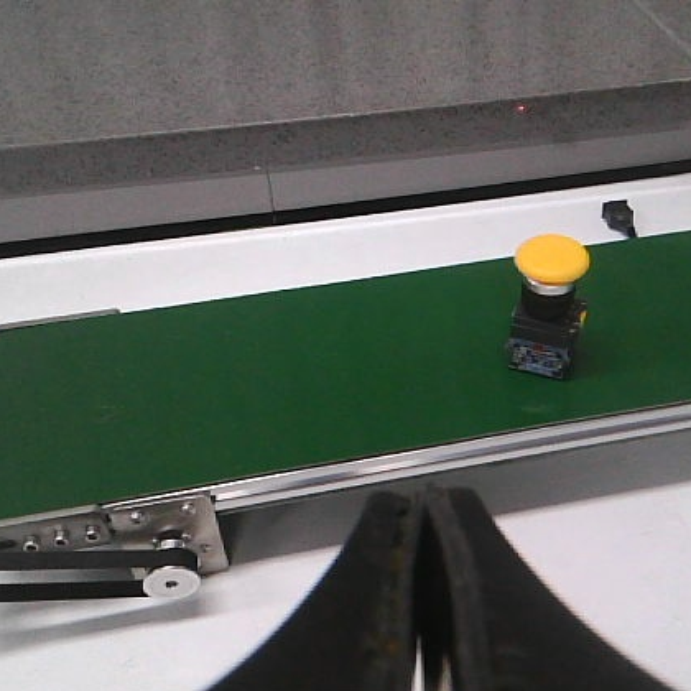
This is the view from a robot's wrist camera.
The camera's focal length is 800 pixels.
**Let me know whether the yellow button at pixel <553, 259> exceeds 27mm in width.**
yes

**Guess how far the yellow button at pixel <553, 259> is from the lens.**
416mm from the camera.

